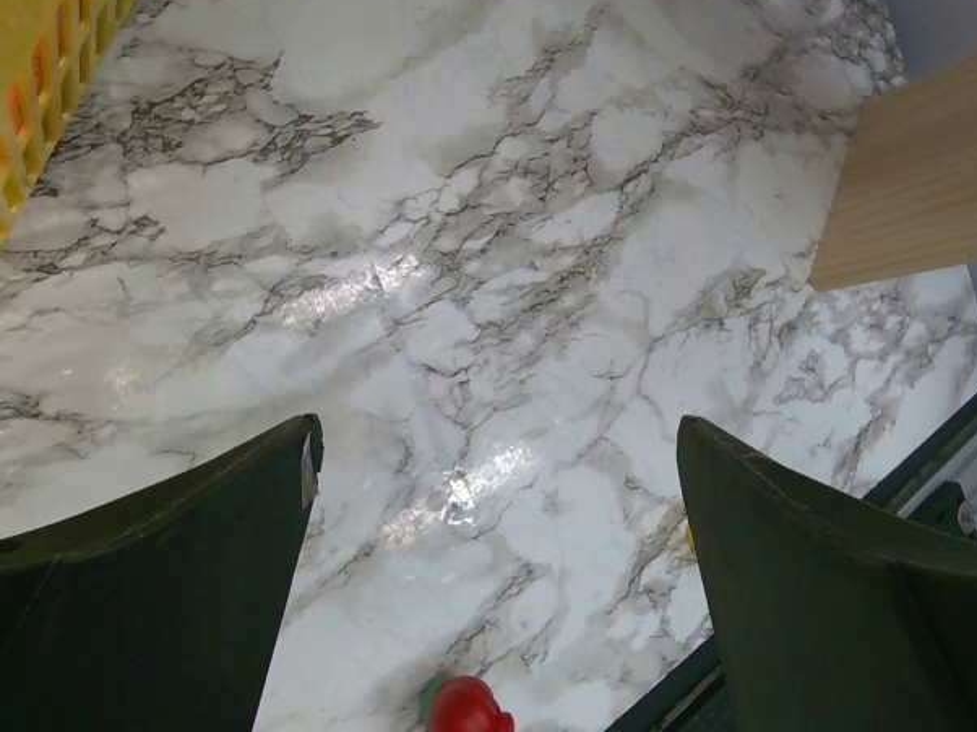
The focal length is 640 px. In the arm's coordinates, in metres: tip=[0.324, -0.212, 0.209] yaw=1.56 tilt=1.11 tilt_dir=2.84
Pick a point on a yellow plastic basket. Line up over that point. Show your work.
Yellow plastic basket: pixel (67, 2)
Spot straight below the gripper: (320, 441)
Offset right in the image: about -0.104 m
Offset up in the image: about 0.130 m
Image right, in the arm's axes = (cos(yaw), sin(yaw)) = (cos(1.56), sin(1.56)) = (0.011, 1.000)
Image up, in the arm's axes = (-sin(yaw), cos(yaw)) = (-1.000, 0.011)
Move = offset right * image right + offset up * image up = -0.104 * (0.011, 1.000) + 0.130 * (-1.000, 0.011) = (-0.131, -0.103) m
Target = tip + move = (0.324, -0.212) + (-0.131, -0.103) = (0.193, -0.315) m
Distance to move = sqrt((-0.131)^2 + (-0.103)^2) = 0.167 m
Lined up already (within 0.02 m)? 0.167 >= 0.02, so no
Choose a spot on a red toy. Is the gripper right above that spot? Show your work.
Red toy: pixel (463, 703)
Spot straight below the gripper: (320, 441)
Offset right in the image: about 0.062 m
Offset up in the image: about -0.122 m
Image right, in the arm's axes = (cos(yaw), sin(yaw)) = (cos(1.56), sin(1.56)) = (0.011, 1.000)
Image up, in the arm's axes = (-sin(yaw), cos(yaw)) = (-1.000, 0.011)
Move = offset right * image right + offset up * image up = 0.062 * (0.011, 1.000) + (-0.122) * (-1.000, 0.011) = (0.123, 0.061) m
Target = tip + move = (0.324, -0.212) + (0.123, 0.061) = (0.447, -0.151) m
Distance to move = sqrt(0.123^2 + 0.061^2) = 0.137 m
Lined up (within 0.02 m)? 0.137 >= 0.02, so no
